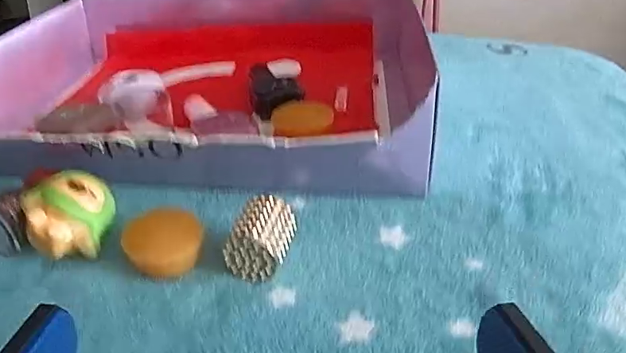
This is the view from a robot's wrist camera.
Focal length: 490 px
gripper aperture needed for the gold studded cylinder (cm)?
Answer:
2.4 cm
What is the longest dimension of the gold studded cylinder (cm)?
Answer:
3.8 cm
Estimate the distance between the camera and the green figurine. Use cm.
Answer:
20.5 cm
